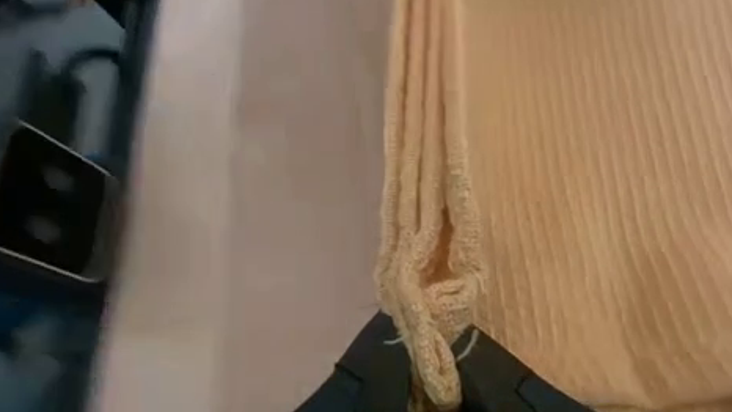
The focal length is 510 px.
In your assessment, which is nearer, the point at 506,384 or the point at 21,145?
the point at 506,384

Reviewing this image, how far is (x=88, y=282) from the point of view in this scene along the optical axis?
0.17 m

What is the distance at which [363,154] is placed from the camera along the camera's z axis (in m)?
0.16

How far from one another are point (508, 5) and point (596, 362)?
111mm

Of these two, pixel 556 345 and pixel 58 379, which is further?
pixel 58 379

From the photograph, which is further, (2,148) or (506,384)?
(2,148)

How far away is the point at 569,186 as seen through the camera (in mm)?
135

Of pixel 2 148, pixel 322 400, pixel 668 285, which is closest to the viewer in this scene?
pixel 322 400

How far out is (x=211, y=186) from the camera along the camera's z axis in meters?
0.18

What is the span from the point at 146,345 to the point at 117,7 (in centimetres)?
16.0

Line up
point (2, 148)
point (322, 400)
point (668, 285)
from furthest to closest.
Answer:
point (2, 148)
point (668, 285)
point (322, 400)

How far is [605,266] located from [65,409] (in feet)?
0.54

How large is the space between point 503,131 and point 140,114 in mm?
140

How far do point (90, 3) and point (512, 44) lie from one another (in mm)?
199

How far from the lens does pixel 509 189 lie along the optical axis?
137 millimetres

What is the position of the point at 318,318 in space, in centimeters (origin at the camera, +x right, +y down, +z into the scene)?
(-1.4, 3.2, 14.5)

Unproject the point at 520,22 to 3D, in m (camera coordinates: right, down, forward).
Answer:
(0.048, -0.057, 0.160)

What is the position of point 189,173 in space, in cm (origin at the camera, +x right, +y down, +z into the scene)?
(-6.2, -1.1, 18.1)

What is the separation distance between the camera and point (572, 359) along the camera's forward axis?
0.381ft

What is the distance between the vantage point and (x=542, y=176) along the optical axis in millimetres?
137

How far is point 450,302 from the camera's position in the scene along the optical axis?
0.10 metres

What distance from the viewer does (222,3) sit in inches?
8.42

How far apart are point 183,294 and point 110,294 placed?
28 mm
